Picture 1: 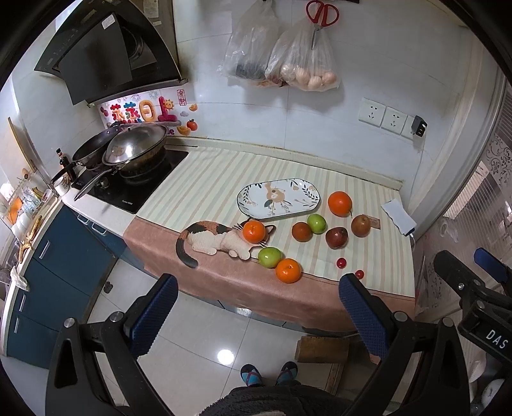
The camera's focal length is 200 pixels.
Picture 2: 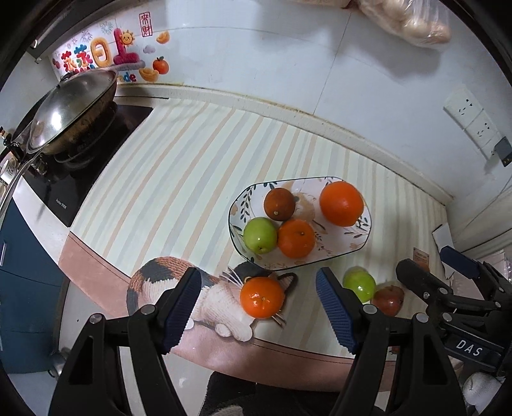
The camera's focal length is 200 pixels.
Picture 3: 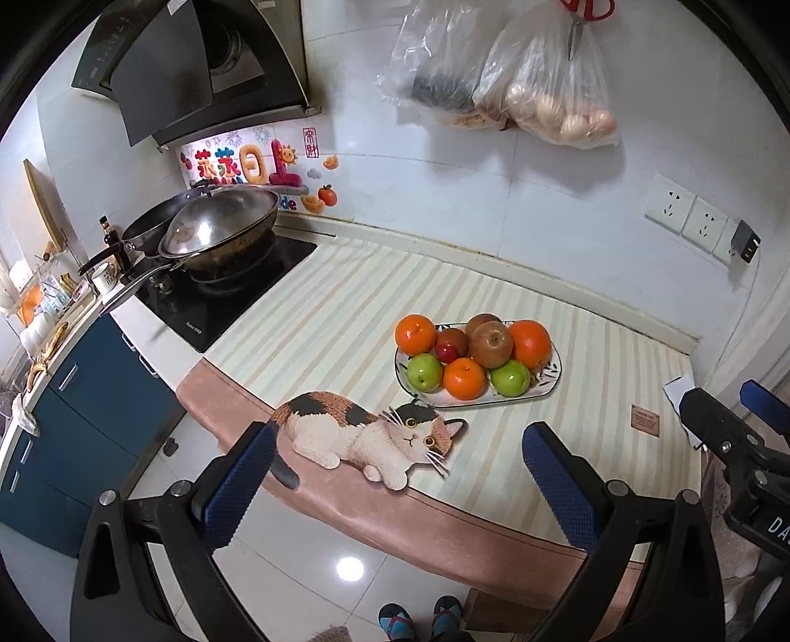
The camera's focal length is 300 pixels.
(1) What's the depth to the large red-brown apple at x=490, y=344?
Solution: approx. 39.3 cm
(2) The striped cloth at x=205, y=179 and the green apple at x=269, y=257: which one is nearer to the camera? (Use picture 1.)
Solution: the green apple
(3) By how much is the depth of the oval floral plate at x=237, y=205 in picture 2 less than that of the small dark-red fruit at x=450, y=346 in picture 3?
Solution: 10.4 cm
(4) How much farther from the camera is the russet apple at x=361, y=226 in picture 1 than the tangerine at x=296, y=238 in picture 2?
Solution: 24.7 cm
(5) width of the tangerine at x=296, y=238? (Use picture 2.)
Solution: approx. 6.1 cm
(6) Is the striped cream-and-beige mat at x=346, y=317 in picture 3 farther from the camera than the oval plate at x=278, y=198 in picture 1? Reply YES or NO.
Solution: NO
